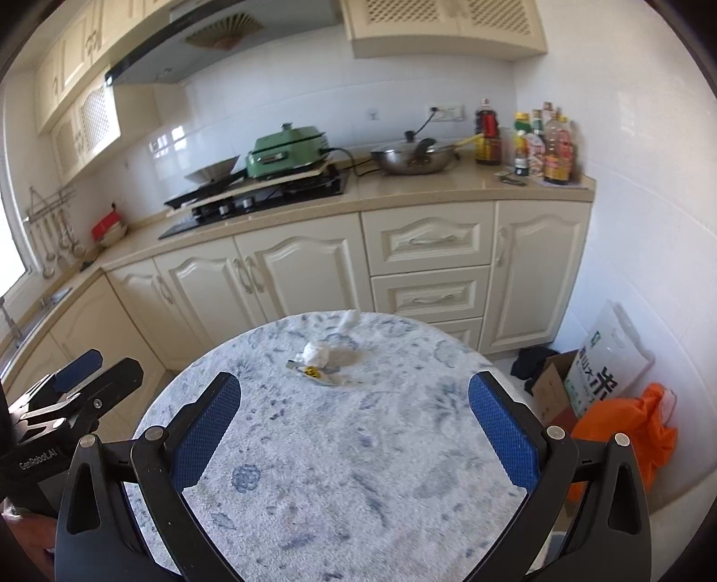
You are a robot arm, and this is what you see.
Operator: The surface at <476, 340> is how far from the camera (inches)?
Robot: Roughly 40.2 inches.
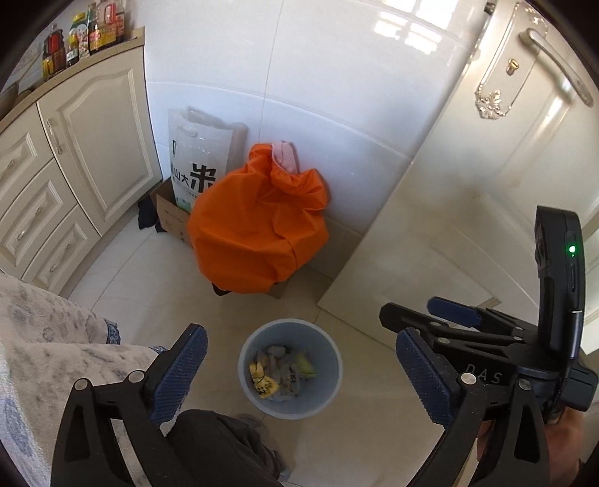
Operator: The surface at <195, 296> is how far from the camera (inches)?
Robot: Roughly 31.4 inches.
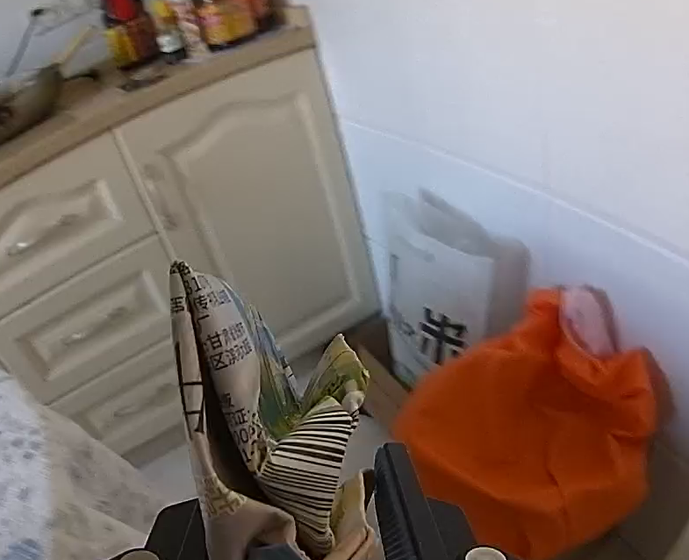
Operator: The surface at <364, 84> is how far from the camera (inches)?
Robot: Roughly 36.2 inches.
